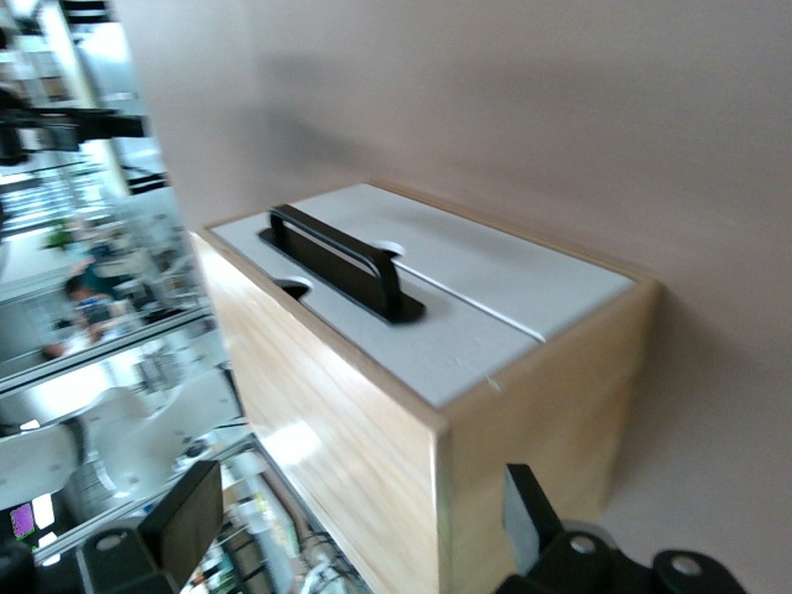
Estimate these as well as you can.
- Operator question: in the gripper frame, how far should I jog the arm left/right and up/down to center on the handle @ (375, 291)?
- 0.003 m to the left, then 0.047 m up
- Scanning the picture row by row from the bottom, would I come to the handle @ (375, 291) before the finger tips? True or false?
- false
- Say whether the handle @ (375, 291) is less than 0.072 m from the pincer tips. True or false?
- false
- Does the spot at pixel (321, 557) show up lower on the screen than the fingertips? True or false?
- true
